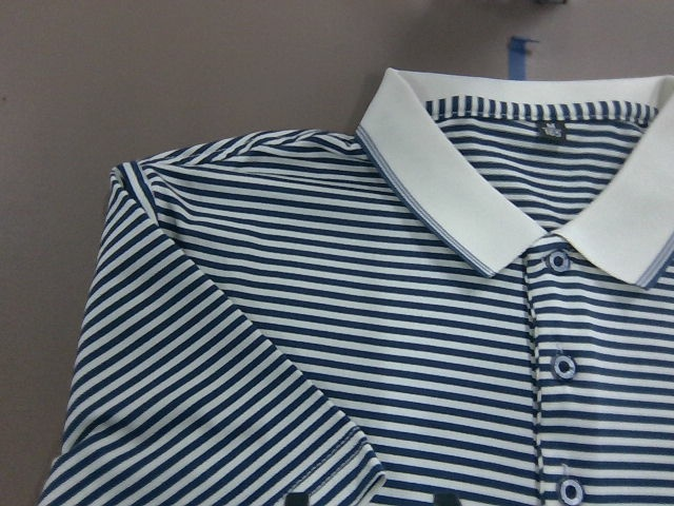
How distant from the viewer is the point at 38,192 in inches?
9.62

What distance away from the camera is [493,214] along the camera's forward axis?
0.778ft

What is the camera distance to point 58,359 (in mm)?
218

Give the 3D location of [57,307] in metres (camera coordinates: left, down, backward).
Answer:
(0.129, 0.024, -0.226)

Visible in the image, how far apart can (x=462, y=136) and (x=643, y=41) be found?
0.139m

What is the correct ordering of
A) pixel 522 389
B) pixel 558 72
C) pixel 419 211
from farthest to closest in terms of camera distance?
1. pixel 558 72
2. pixel 419 211
3. pixel 522 389

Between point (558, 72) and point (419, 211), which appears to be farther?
point (558, 72)

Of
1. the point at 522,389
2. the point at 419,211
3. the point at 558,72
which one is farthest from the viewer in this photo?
the point at 558,72

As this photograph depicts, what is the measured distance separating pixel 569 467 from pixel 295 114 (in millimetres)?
212

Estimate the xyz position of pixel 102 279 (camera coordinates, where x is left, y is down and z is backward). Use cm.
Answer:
(10.4, 1.1, -21.8)

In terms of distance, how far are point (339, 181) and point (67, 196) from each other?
5.36 inches

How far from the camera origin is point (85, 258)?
0.770 feet

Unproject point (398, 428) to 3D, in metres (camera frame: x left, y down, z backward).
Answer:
(-0.026, 0.073, -0.207)

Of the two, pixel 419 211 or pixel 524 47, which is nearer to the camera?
pixel 419 211

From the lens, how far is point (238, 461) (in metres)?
0.201

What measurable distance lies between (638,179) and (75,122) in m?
0.292

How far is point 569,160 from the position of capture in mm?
255

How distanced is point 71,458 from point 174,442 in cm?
3.9

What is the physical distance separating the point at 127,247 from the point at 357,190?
0.111 m

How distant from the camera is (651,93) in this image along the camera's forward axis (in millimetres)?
262

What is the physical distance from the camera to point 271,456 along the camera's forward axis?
0.662ft

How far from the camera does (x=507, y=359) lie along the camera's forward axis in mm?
217
